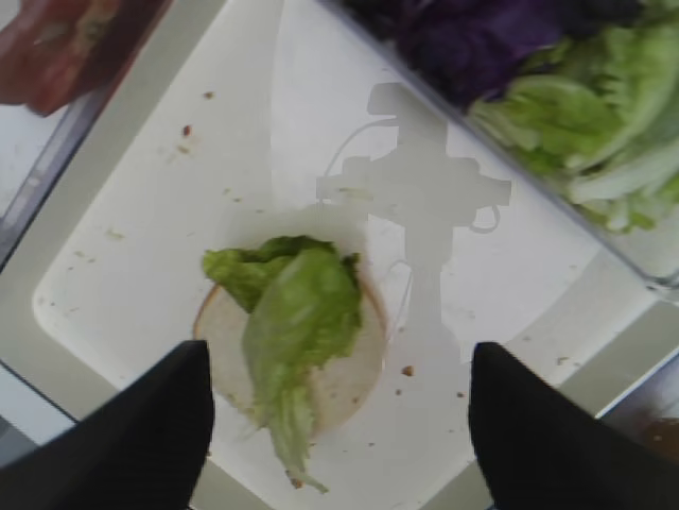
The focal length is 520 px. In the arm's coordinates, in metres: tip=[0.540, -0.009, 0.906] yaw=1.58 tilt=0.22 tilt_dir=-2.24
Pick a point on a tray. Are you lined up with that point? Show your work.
Tray: at (486, 265)
Going straight down, the gripper lands at: (386, 243)
Error right in the picture ≈ 0.046 m
Error up in the picture ≈ -0.008 m
Picture right, in the arm's axes = (cos(yaw), sin(yaw)) = (cos(1.58), sin(1.58)) = (-0.009, 1.000)
Picture up, in the arm's axes = (-sin(yaw), cos(yaw)) = (-1.000, -0.009)
Move = error right × picture right + error up × picture up = 0.046 × (-0.009, 1.000) + (-0.008) × (-1.000, -0.009) = (0.008, 0.046) m
Goal = tip + move = (0.540, -0.009) + (0.008, 0.046) = (0.548, 0.037) m
Distance to move = √(0.008² + 0.046²) = 0.047 m
Lined up (within 0.02 m)? 0.047 ≥ 0.02, so no
